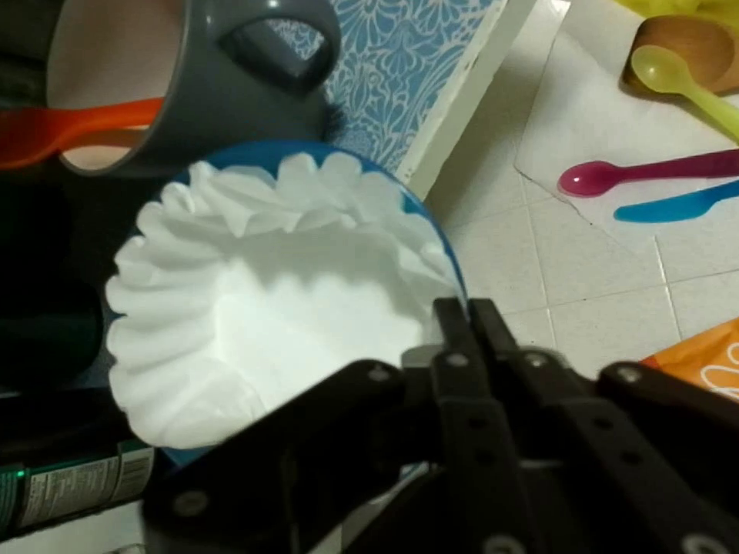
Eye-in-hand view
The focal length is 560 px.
(1) Could you figure out which of the orange spoon @ 32,134 and pixel 464,455 is farther away? Answer in a sentence.
Solution: In terms of distance to the camera, between the orange spoon @ 32,134 and pixel 464,455 the larger belongs to the orange spoon @ 32,134.
(2) How far is the grey mug @ 247,93 from the orange spoon @ 32,134? Answer in a sentence.
Solution: The distance of the grey mug @ 247,93 from the orange spoon @ 32,134 is about 8.9cm.
(3) From the viewpoint of this shot, is the grey mug @ 247,93 under 10cm away? (yes/no)
Solution: No
(4) What's the difference between how far pixel 103,342 is and how far pixel 457,70 is from the camera? Tell me briefly.
Solution: Measured from the camera, pixel 103,342 sits behind pixel 457,70 by 13.6cm.
(5) If you measured straight from pixel 295,280 to pixel 464,455 with a ruler, what would you get? Answer in a sentence.
Solution: The vector from pixel 295,280 to pixel 464,455 has a length of 12.6cm.
